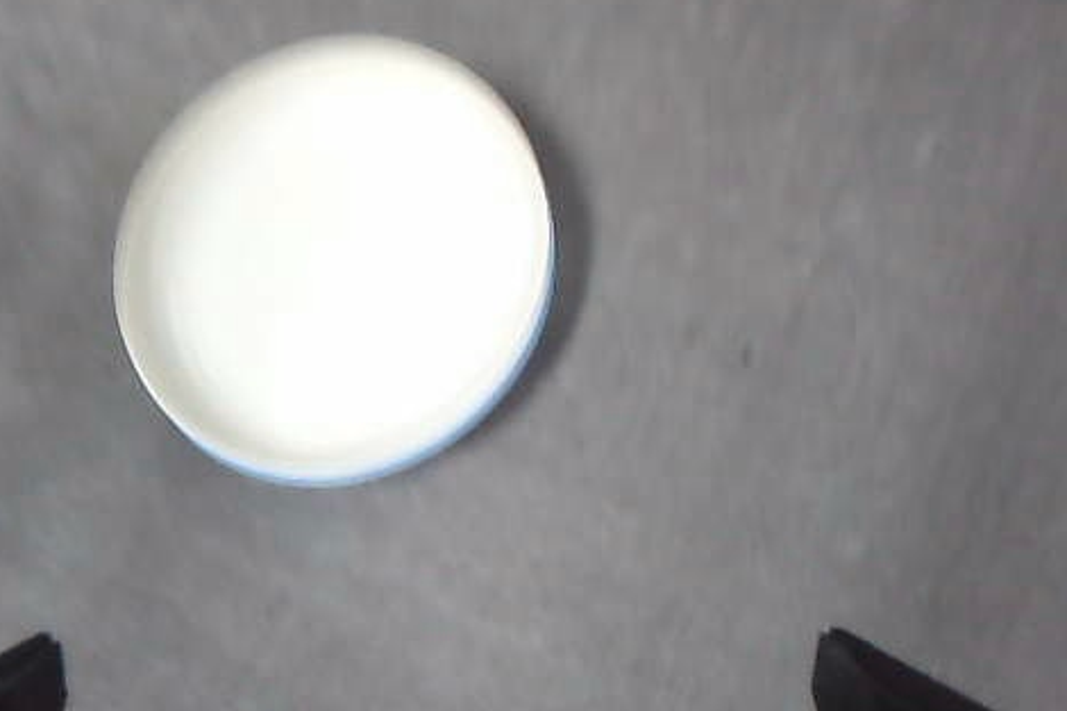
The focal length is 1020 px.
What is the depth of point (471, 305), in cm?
45.4
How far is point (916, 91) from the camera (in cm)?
44.8
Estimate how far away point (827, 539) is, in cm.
39.4
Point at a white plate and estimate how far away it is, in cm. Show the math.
Position in the image: (334, 253)
Edges: (120, 333), (545, 191)
Size in pixels = sqrt((545 - 120)^2 + (333 - 191)^2) = 448 px
Physical size ≈ 20.6 cm
Distance from the camera = focal length * physical size / size in pixels = 1020 * 20.6 / 448 = 46.9 cm
